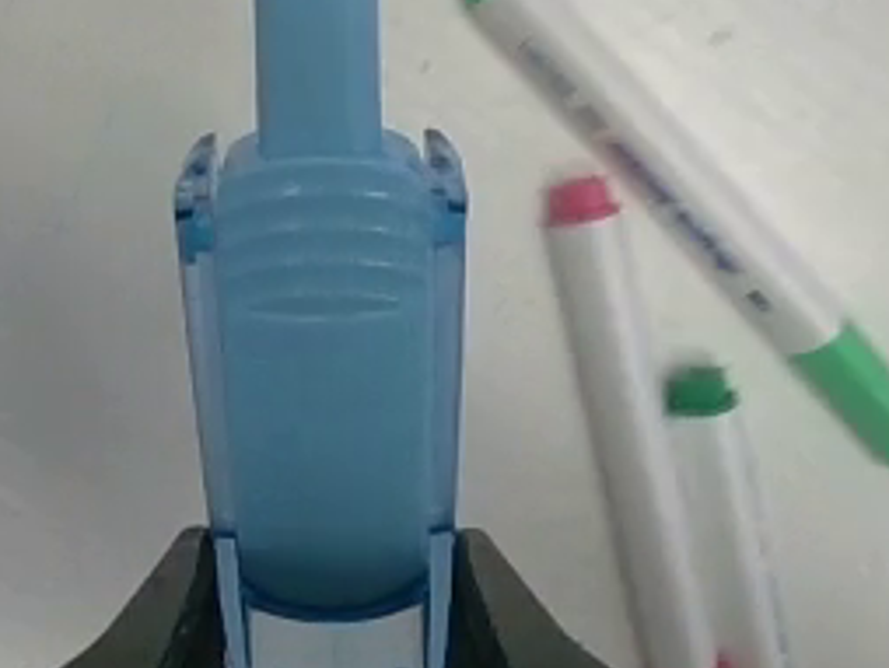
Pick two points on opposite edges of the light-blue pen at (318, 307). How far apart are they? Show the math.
Real size ≈ 2.5 cm
Edge pixels: (183, 307), (463, 307)
Apparent size = 463 - 183 = 280 px
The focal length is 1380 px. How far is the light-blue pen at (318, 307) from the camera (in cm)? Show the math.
Distance = focal length · real size / apparent size = 1380 · 2.5 / 280 = 12.3 cm
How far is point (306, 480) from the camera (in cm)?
12.3
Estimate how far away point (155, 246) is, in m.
0.241
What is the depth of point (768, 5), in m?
0.243
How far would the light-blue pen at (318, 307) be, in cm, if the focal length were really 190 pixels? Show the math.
Distance = focal length · real size / apparent size = 190 · 2.5 / 280 = 1.7 cm
